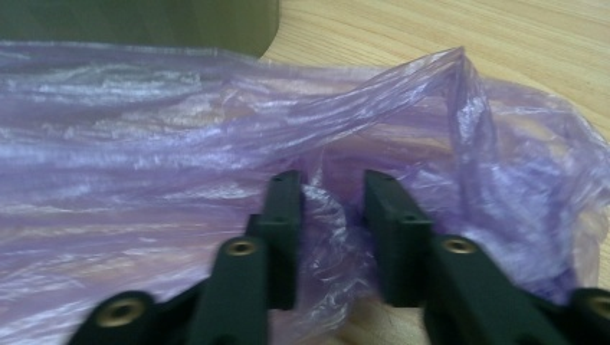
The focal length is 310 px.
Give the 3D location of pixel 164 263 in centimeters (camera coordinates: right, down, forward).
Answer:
(-3.9, 2.5, 8.8)

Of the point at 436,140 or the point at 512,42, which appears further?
the point at 512,42

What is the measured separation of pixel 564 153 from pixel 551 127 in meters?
0.017

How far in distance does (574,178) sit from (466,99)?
50 millimetres

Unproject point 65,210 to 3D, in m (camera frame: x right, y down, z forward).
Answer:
(-0.073, 0.011, 0.094)

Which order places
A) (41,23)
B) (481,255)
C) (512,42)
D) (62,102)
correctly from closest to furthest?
(481,255), (41,23), (62,102), (512,42)

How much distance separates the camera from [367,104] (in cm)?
13.1

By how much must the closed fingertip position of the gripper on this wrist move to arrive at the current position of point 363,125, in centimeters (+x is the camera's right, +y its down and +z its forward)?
(1.4, -2.7, 1.0)

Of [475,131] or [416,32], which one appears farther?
[416,32]

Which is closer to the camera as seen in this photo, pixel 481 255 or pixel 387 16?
pixel 481 255

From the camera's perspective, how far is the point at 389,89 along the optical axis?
5.40 inches

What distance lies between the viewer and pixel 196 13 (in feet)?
0.379

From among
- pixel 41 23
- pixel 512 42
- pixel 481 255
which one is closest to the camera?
pixel 481 255

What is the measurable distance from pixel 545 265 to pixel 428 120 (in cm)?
6.3

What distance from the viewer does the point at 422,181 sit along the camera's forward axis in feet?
0.333

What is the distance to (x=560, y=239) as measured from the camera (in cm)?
9.0

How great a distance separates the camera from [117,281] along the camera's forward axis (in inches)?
3.36

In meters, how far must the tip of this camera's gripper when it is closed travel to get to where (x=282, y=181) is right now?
0.026

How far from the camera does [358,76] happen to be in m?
0.147

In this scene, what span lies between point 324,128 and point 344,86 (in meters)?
0.032

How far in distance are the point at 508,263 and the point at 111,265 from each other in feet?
0.364

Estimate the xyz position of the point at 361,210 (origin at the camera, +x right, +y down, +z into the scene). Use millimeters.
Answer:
(18, 11, 97)

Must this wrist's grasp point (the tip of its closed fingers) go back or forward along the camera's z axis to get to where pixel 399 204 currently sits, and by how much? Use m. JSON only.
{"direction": "back", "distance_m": 0.034}

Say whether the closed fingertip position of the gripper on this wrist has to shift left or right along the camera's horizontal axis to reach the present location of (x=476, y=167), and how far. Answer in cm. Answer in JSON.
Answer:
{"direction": "right", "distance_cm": 4.8}

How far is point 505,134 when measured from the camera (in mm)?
117

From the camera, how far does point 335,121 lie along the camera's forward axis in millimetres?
123

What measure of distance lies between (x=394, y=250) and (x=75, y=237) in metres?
0.089
